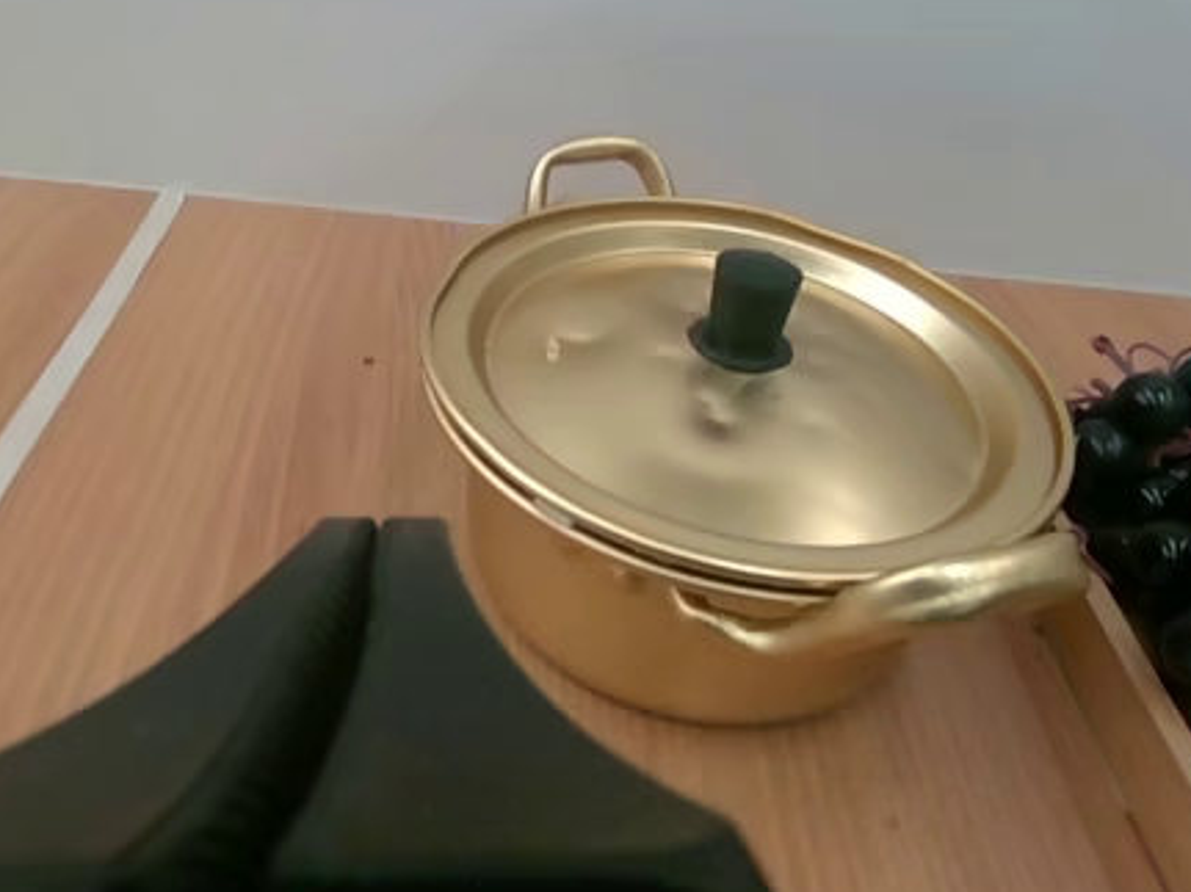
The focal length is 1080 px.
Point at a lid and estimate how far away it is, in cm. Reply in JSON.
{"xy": [736, 393], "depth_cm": 26.9}
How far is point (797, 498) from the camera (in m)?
0.245
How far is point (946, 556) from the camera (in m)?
0.226
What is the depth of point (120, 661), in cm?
27.5
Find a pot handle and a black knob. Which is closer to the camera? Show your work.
Pot handle: pixel (1023, 575), depth: about 20.2 cm
Black knob: pixel (753, 296), depth: about 27.0 cm
Depths: 20.2 < 27.0
Closer to the camera: pot handle
